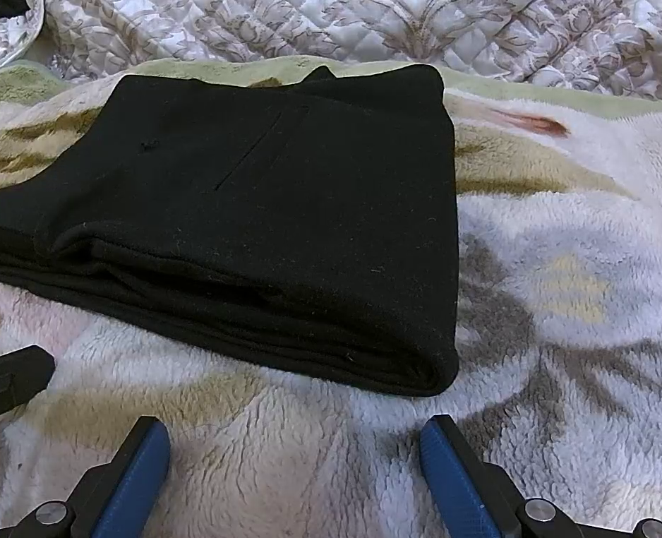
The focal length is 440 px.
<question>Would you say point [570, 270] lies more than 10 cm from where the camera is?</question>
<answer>Yep</answer>
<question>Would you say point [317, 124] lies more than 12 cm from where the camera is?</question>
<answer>Yep</answer>
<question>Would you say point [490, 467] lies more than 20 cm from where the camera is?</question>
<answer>Nope</answer>
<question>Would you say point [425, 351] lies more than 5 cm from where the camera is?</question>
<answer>Yep</answer>
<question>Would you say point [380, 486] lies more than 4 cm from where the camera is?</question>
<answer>Yep</answer>
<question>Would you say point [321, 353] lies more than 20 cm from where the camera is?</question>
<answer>Nope</answer>
